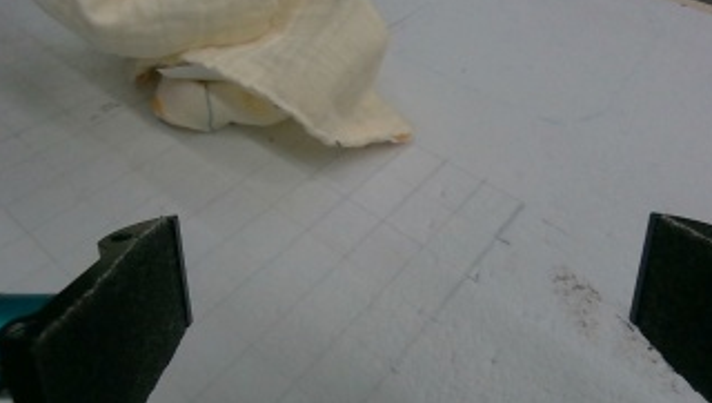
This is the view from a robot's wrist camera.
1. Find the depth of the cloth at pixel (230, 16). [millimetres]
approx. 197 millimetres
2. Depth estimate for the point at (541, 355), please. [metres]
approx. 0.16 metres
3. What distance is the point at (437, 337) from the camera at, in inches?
approx. 6 inches
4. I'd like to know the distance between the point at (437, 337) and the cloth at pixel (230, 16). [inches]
approx. 6 inches
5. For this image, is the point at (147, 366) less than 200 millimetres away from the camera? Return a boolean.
true
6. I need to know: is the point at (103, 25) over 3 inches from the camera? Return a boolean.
true
